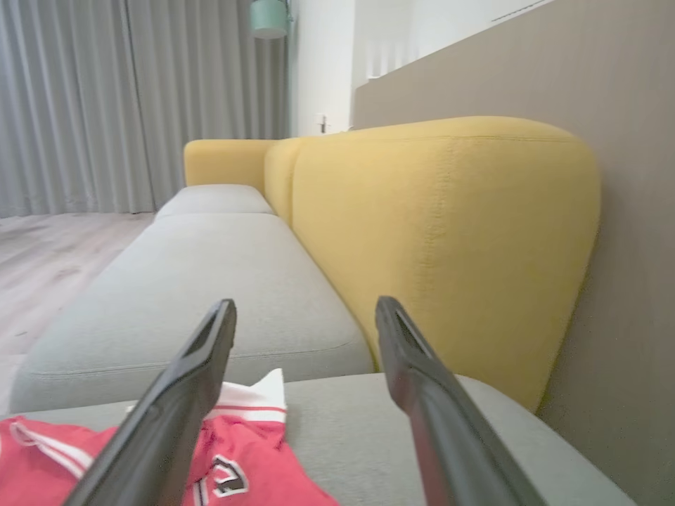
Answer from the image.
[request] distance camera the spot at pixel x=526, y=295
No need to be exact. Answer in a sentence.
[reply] It's 54 centimetres away.
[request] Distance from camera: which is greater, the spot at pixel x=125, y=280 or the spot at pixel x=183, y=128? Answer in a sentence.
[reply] My answer is the spot at pixel x=183, y=128.
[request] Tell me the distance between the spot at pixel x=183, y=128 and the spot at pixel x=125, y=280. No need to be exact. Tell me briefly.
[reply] Looks like 295 centimetres.
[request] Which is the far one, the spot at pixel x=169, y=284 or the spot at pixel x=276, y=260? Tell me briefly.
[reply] Farther: the spot at pixel x=276, y=260
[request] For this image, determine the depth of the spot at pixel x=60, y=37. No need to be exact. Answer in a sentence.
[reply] The camera is 272 centimetres from the spot at pixel x=60, y=37.
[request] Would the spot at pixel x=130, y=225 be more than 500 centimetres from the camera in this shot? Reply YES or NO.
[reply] NO
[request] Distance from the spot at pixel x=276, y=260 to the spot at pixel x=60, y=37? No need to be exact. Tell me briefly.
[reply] Around 338 centimetres.
